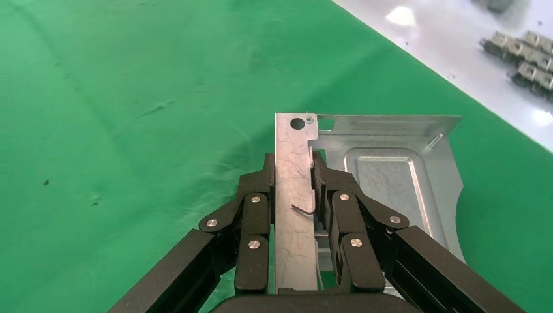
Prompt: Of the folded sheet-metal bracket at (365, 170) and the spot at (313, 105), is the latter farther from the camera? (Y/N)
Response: Y

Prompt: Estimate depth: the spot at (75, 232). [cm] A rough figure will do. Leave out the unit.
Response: 19

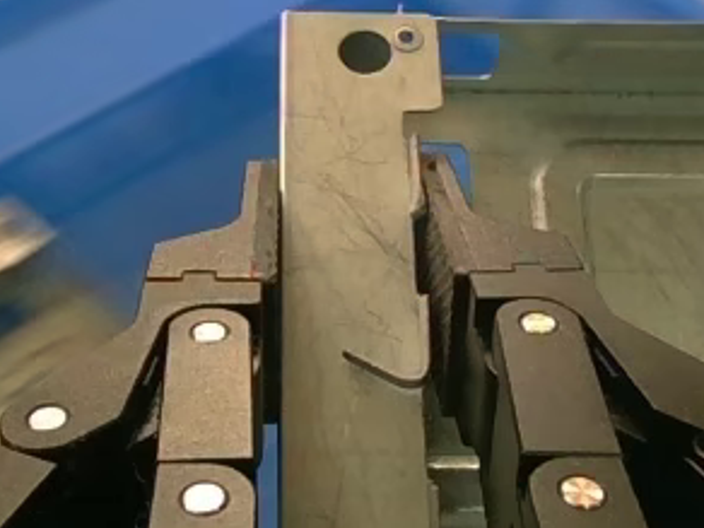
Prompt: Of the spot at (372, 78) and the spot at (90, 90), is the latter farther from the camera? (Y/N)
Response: Y

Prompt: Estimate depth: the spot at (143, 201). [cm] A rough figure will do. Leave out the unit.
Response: 39

